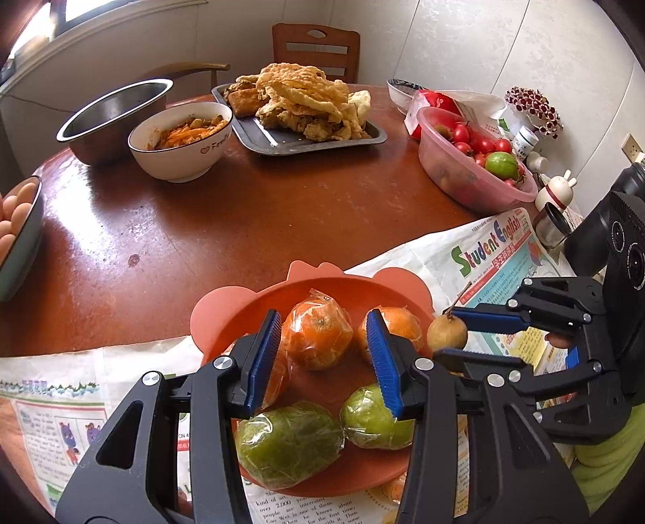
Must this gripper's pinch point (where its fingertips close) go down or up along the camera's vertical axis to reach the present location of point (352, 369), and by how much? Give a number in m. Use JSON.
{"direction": "down", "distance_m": 0.038}

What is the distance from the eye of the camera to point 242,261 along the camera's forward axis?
0.612 feet

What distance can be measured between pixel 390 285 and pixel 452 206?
18.7 centimetres

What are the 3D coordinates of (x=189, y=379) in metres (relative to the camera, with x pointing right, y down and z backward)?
(-0.048, 0.044, -0.072)

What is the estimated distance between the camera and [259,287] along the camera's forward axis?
17.7 cm

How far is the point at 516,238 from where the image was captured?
27.0cm

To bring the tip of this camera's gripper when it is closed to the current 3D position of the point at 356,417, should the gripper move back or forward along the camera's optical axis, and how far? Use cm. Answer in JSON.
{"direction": "back", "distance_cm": 2.4}

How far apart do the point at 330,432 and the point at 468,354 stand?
0.270 feet

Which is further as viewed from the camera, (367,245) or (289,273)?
(367,245)

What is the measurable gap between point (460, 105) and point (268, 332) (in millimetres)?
447

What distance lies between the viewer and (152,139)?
8.41 inches

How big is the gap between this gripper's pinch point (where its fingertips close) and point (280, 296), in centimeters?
3.4

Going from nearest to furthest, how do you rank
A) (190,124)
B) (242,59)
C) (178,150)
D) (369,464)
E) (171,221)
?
(369,464) → (178,150) → (171,221) → (190,124) → (242,59)

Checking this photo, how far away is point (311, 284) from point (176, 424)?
114 millimetres

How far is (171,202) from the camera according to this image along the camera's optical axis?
0.207 meters

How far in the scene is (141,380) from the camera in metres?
0.061

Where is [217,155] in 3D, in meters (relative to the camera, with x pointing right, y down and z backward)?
(-0.103, -0.102, -0.216)

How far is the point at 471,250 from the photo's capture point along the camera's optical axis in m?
0.232

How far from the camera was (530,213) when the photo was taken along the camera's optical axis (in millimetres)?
338

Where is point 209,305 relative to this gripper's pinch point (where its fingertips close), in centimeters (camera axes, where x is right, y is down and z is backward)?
(-6.7, -0.7, -0.4)

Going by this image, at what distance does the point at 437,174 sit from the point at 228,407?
32.2 centimetres

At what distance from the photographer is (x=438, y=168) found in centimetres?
27.5

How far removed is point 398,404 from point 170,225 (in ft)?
0.714

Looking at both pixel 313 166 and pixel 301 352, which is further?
pixel 313 166

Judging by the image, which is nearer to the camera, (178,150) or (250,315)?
(250,315)

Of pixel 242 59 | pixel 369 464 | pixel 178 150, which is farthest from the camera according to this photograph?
pixel 242 59

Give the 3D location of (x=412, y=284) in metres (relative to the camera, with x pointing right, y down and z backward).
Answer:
(0.065, 0.019, -0.170)
